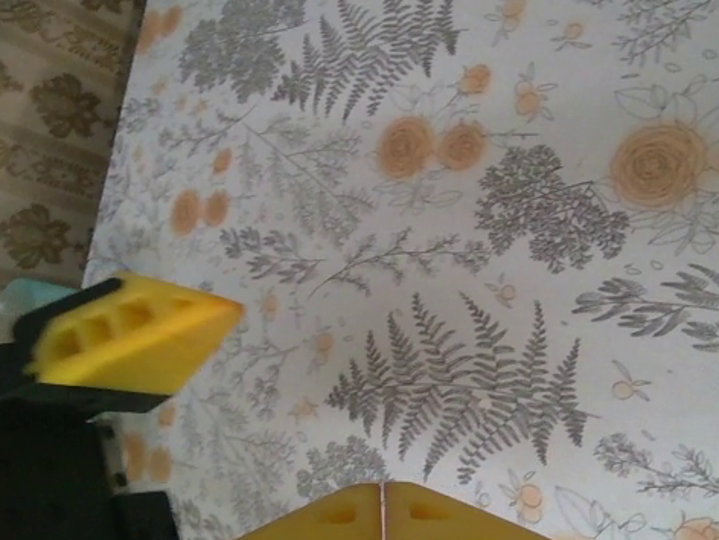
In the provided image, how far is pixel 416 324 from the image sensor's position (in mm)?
336

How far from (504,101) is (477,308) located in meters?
0.115

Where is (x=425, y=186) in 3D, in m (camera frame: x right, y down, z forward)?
(0.039, -0.048, 0.350)

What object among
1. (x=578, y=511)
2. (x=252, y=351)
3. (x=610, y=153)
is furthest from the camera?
(x=252, y=351)

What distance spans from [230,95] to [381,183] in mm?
187

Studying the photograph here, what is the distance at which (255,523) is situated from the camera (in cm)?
38.3

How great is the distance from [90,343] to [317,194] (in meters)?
0.236

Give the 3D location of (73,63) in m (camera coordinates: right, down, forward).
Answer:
(-0.302, -0.218, 0.638)

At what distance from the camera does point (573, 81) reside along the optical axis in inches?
12.00

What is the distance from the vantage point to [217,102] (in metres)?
0.496

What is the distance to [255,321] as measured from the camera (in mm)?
419

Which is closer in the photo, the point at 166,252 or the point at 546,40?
the point at 546,40

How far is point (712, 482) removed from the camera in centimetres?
23.3

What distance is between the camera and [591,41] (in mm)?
302

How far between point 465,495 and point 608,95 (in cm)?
21.2

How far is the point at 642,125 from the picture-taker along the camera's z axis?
27.9 centimetres

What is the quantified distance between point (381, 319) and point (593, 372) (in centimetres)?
12.6

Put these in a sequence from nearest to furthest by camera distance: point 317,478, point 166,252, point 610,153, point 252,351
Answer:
1. point 610,153
2. point 317,478
3. point 252,351
4. point 166,252

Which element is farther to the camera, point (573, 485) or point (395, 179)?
point (395, 179)

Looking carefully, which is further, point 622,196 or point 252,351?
point 252,351

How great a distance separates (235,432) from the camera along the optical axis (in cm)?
41.0

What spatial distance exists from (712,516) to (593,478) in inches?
1.90

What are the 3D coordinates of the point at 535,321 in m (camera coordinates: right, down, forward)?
(0.088, 0.025, 0.293)
